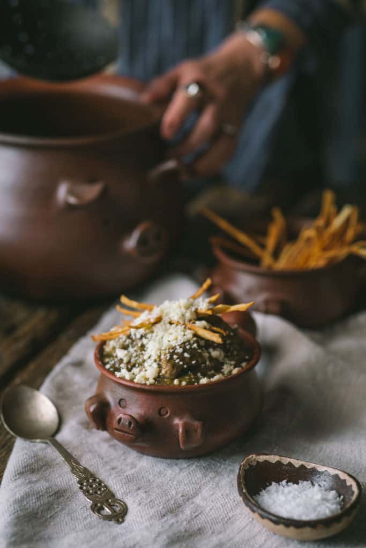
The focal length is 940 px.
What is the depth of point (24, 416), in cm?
73.7
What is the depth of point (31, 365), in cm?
82.4
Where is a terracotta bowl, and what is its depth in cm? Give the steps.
Position in the image: (177, 410)
Endpoints: (88, 416), (261, 403)
Apparent size = √((261 − 88)² + (416 − 403)²) = 173 px
Actual size ≈ 12.5 cm
Distance = focal length × actual size ÷ apparent size = 940 × 12.5 ÷ 173 = 67.9 cm
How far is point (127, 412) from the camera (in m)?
0.684
